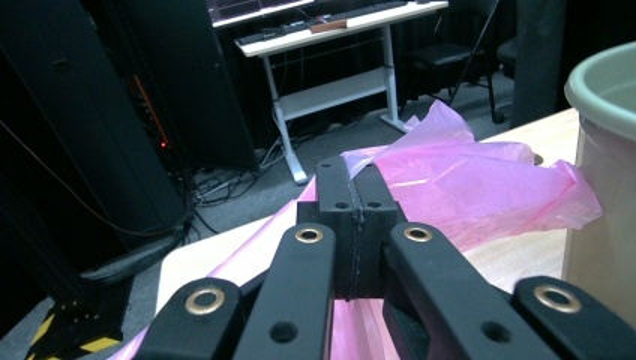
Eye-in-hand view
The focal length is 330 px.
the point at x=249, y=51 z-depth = 142.2 centimeters.
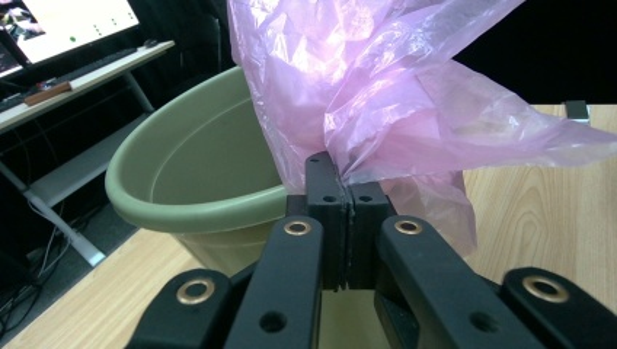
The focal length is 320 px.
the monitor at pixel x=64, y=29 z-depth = 158.8 centimeters.
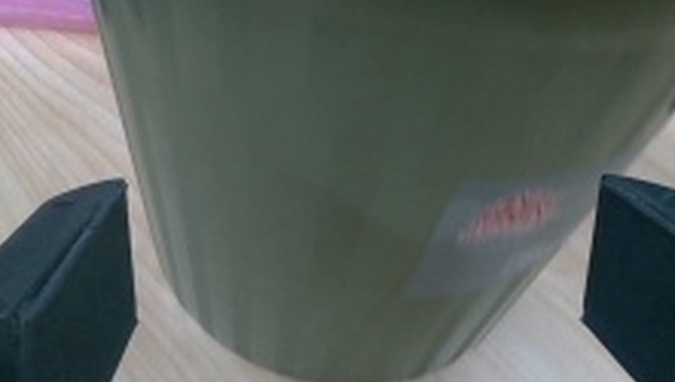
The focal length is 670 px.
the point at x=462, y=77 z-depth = 13.6 centimeters.
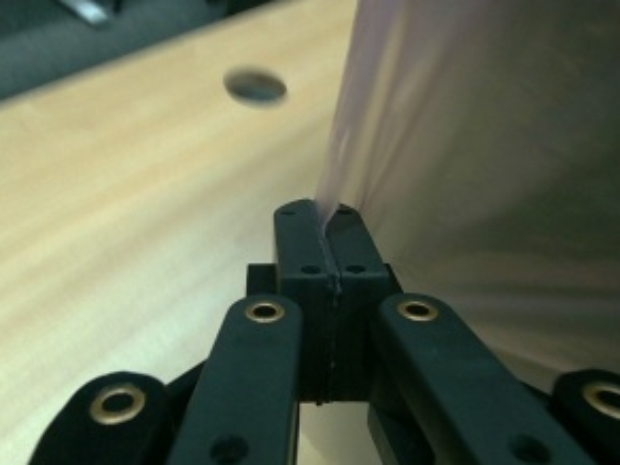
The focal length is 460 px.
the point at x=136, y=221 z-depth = 25.0 centimeters.
